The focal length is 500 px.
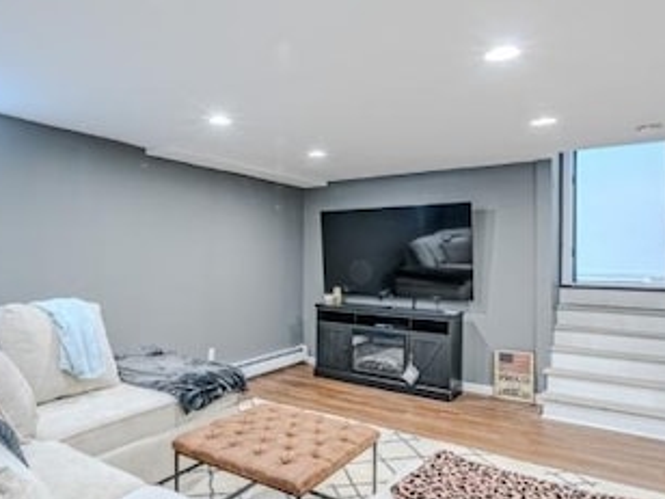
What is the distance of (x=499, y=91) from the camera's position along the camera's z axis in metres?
2.83

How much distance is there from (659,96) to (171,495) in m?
3.15

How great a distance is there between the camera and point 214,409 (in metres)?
2.97

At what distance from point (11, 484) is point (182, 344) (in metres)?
3.76

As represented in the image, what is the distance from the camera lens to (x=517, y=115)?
330 centimetres

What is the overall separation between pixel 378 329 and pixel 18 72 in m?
3.89

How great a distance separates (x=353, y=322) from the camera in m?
5.33

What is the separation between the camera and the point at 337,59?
233 cm

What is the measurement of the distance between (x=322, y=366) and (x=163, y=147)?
2867mm

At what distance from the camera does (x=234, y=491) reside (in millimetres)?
2712

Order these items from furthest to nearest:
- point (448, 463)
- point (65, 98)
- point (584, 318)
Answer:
point (584, 318) > point (448, 463) > point (65, 98)

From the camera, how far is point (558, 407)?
4409 millimetres

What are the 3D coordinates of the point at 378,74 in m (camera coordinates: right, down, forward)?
(0.21, -0.88, 2.54)

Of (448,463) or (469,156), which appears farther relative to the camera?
(469,156)

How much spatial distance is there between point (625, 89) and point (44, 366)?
3.50m

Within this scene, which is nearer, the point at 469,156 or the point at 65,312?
the point at 65,312

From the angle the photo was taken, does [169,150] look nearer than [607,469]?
No

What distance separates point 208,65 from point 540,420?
3.78 m

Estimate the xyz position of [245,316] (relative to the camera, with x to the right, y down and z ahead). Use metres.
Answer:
(-0.98, 0.72, 5.24)

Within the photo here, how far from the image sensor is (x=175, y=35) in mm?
1999

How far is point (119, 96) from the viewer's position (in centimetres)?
272

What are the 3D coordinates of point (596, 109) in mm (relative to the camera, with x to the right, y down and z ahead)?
(1543, -838, 3189)

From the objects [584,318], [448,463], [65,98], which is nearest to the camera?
[65,98]
